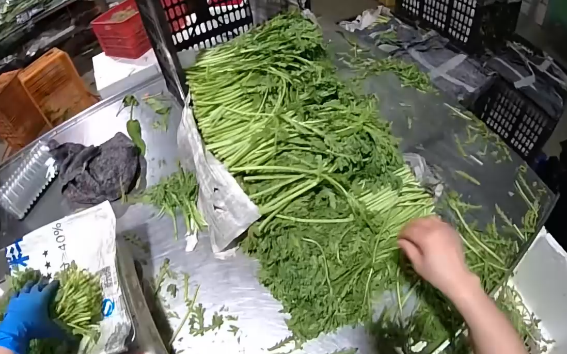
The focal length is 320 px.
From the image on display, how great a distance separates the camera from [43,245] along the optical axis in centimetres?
47.3

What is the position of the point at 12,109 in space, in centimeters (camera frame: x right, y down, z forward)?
(-217.7, -59.5, 183.4)

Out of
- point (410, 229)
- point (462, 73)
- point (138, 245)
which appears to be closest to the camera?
point (410, 229)

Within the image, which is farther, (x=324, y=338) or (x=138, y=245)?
(x=138, y=245)

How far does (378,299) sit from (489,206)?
37.2cm

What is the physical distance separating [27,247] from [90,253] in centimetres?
15.3

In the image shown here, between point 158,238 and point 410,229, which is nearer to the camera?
point 410,229

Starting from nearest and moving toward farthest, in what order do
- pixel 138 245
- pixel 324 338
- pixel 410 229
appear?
pixel 410 229 → pixel 324 338 → pixel 138 245

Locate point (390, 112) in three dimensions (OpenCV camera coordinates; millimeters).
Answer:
(298, -175, 825)

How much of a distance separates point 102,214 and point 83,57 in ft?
10.45

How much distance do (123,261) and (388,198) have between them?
0.53 meters

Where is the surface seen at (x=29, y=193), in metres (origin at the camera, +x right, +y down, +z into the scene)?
(-0.706, 0.039, 0.678)

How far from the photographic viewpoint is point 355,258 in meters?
0.53

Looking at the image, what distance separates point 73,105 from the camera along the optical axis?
2246 mm

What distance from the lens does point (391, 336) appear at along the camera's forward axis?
0.49 meters

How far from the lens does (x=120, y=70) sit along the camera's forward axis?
1816 millimetres

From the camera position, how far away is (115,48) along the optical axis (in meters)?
1.90

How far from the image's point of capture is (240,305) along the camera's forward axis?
1.762 feet

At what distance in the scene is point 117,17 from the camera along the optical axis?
5.732 ft

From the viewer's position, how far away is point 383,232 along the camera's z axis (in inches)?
22.23

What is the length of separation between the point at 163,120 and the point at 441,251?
2.509 ft

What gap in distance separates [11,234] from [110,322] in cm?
55.3
